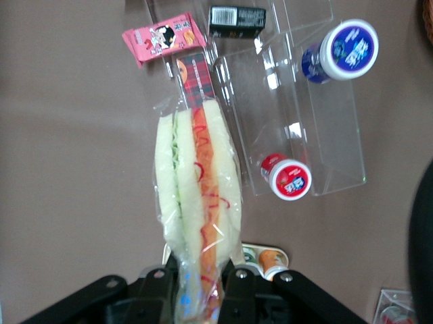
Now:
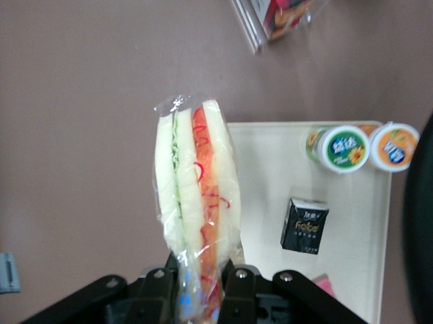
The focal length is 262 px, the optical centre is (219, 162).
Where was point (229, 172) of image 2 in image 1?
moved
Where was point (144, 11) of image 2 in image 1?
[132, 149]
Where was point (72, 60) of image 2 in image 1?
[72, 171]
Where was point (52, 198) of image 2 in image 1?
[40, 263]
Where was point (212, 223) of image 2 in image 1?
moved
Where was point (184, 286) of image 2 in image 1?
moved
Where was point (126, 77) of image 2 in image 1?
[112, 190]
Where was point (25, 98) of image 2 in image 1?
[28, 190]
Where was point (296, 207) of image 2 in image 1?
hidden
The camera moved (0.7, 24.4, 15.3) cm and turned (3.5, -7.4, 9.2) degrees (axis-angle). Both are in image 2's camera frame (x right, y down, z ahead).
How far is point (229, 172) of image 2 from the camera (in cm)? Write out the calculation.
In image 1: it moved, so can't triangulate
Depth ≈ 16.4 cm
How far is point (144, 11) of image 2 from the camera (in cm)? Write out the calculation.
In image 1: (132, 149)
Lens distortion: small
Corrected for the turn = (132, 149) rotated by (-3.5, 7.4, -9.2) degrees = (168, 176)
Shift in y = 176 − 11 = 165 px
Pixels from centre = 176 − 162 = 14 px
Depth = (focal length × move down − pixels from centre × move ahead) ÷ shift = (262 × 24.4 − 14 × 15.3) ÷ 165 = (6392.8 − 214.2) ÷ 165 = 6178.6 ÷ 165 = 37.4 cm
